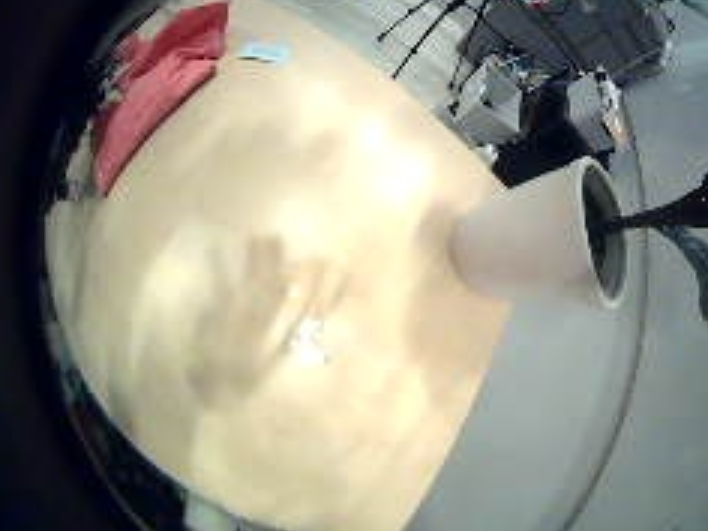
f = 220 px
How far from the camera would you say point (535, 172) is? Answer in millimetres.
776 mm

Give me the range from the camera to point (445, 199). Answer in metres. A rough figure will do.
0.33 m

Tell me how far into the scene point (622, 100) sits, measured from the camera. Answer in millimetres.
468 mm

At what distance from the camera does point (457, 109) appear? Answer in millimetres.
972 mm

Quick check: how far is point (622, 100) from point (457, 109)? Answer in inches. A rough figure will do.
46 in

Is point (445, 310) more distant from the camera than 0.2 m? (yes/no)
yes

